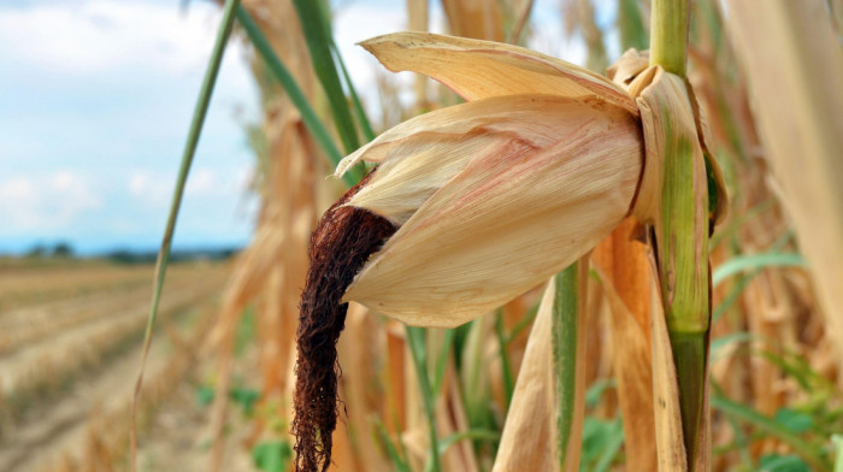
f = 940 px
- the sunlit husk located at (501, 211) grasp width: 3.7 inches
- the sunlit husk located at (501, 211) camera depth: 17.3 inches
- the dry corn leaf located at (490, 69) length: 5.3 inches
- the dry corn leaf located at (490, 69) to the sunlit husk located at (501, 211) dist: 3.1 inches
